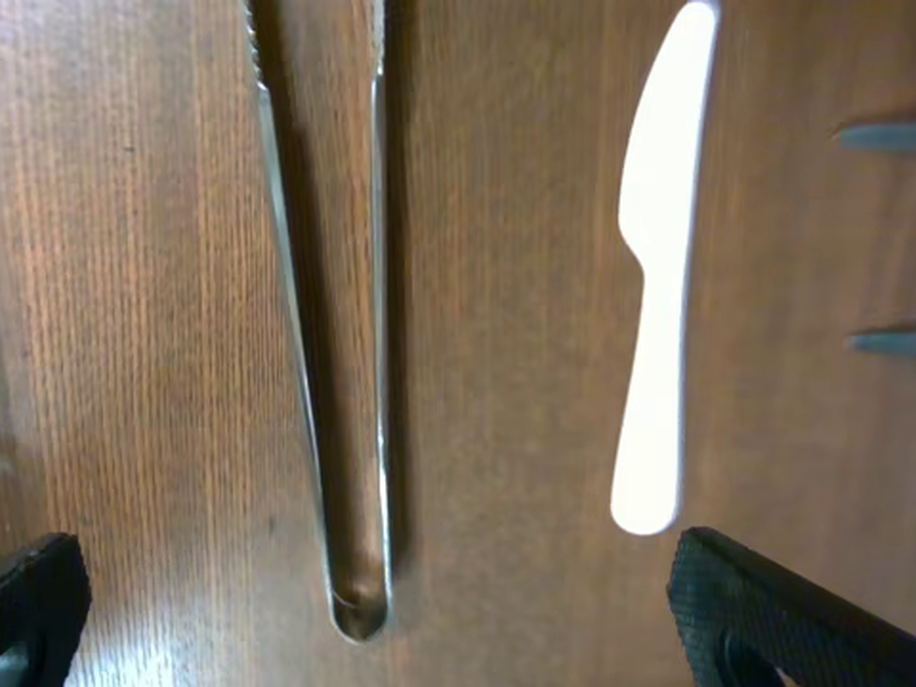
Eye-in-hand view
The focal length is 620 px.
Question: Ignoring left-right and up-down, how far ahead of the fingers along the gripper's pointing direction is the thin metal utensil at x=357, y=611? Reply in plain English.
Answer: The thin metal utensil at x=357, y=611 lies ahead of the gripper tips, along the gripper axis, by 9.0 centimetres.

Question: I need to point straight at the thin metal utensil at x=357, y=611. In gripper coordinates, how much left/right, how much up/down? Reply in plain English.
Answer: Aligning the claw with the thin metal utensil at x=357, y=611 in the tool frame takes 0.9 centimetres left and 11.5 centimetres down.

